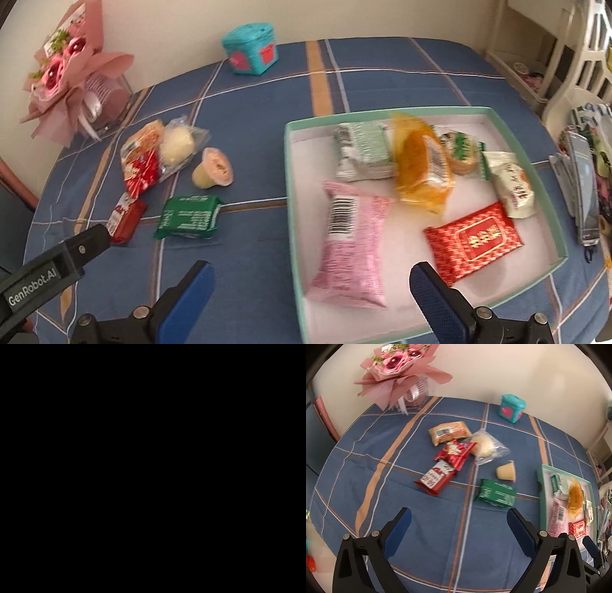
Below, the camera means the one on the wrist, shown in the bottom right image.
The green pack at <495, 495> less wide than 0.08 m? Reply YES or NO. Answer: YES
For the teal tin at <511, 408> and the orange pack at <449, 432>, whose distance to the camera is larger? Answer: teal tin
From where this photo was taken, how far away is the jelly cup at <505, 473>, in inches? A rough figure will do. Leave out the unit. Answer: 9
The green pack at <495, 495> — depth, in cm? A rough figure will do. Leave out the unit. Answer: 20
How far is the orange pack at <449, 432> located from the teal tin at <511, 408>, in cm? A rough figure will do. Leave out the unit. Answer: 23
